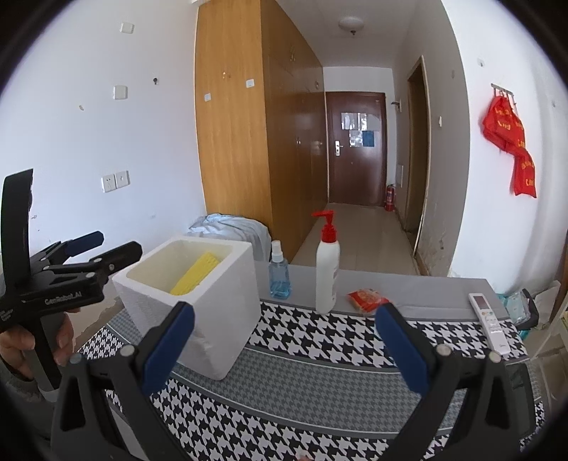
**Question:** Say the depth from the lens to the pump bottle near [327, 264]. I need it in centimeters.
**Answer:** 36.1 centimeters

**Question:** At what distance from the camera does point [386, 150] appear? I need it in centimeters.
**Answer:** 309.7 centimeters

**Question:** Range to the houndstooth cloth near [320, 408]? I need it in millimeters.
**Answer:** 226 millimeters

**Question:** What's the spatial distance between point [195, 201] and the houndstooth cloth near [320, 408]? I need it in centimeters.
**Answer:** 159.6 centimeters

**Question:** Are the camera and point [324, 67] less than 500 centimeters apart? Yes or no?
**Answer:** yes

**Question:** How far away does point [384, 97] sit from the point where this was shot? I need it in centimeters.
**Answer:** 270.8 centimeters

